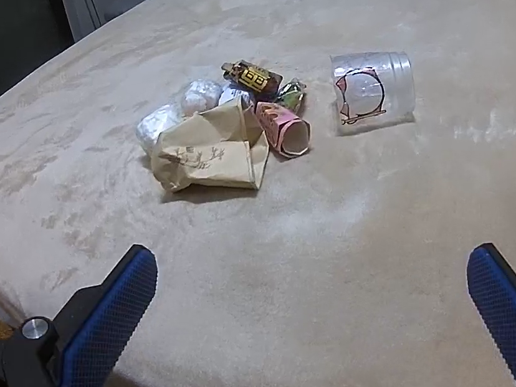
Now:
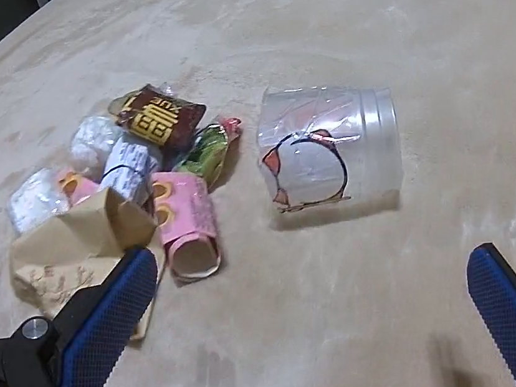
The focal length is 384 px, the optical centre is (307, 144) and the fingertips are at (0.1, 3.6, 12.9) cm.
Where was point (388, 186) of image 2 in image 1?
[407, 105]
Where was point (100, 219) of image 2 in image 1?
[237, 112]
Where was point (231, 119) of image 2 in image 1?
[300, 83]
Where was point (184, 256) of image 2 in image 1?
[289, 135]
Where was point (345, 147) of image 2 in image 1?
[383, 77]
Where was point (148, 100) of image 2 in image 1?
[248, 65]
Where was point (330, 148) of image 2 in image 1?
[375, 77]
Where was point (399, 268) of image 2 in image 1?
[419, 144]
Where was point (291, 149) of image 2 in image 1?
[352, 77]
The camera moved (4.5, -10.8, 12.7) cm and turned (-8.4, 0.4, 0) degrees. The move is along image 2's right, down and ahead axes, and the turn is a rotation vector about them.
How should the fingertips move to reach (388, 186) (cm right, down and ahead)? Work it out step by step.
Same point in image 1: (407, 105)
Lens distortion: small
Without the rotation = (407, 105) rotated by (8.4, -0.4, 0) degrees = (407, 47)
Shift in y = 47 - 186 = -139 px
Pixels from centre = 47 - 144 = -97 px
Depth = (focal length * move down - pixels from centre * move ahead) / shift = (384 * (-10.8) - (-97) * 12.7) / (-139) = (-4147.2 - (-1231.9)) / (-139) = -2915.3 / (-139) = 21.0 cm
Right of the camera = (x - centre x) * depth / focal length = (388 - 307) * 21.0 / 384 = 4.4 cm
Down from the camera = (y - centre y) * depth / focal length = (186 - 144) * 21.0 / 384 = 2.3 cm
Offset = (right, down, depth) - fingertips = (4.4, 2.3, 21.0) - (0.1, 3.6, 12.9) = (4.3, -1.3, 8.1) cm
Would the fingertips close on that exact spot? no
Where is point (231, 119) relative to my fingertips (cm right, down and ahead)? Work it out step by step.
Same point in image 1: (300, 83)
Lens distortion: small
Without the rotation = (300, 83) rotated by (8.4, -0.4, 0) degrees = (297, 23)
Shift in y = 23 - 119 = -96 px
Pixels from centre = 23 - 144 = -121 px
Depth = (focal length * move down - pixels from centre * move ahead) / shift = (384 * (-10.8) - (-121) * 12.7) / (-96) = (-4147.2 - (-1536.7)) / (-96) = -2610.5 / (-96) = 27.2 cm
Right of the camera = (x - centre x) * depth / focal length = (231 - 307) * 27.2 / 384 = -5.4 cm
Down from the camera = (y - centre y) * depth / focal length = (119 - 144) * 27.2 / 384 = -1.8 cm
Offset = (right, down, depth) - fingertips = (-5.4, -1.8, 27.2) - (0.1, 3.6, 12.9) = (-5.5, -5.4, 14.3) cm
Would the fingertips close on that exact spot? no
